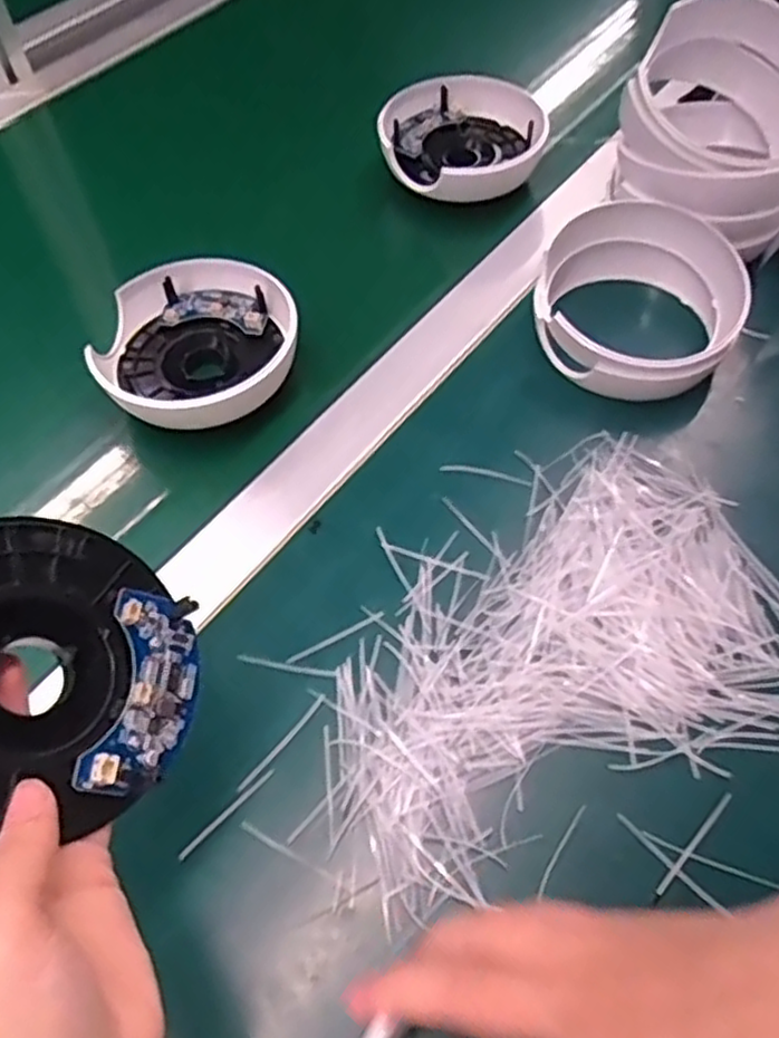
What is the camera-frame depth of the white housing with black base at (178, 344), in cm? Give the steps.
Edge pixels: (85, 347), (297, 347)
Actual size across the view ≈ 12.6 cm
Apparent size = 297 − 85 = 212 px
Focal length ≈ 770 px
Depth = focal length × actual size ÷ apparent size = 770 × 12.6 ÷ 212 = 45.8 cm
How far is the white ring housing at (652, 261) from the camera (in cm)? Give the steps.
Edge pixels: (533, 301), (751, 301)
Actual size across the view ≈ 13.0 cm
Apparent size = 751 − 533 = 218 px
Depth = focal length × actual size ÷ apparent size = 770 × 13.0 ÷ 218 = 45.9 cm
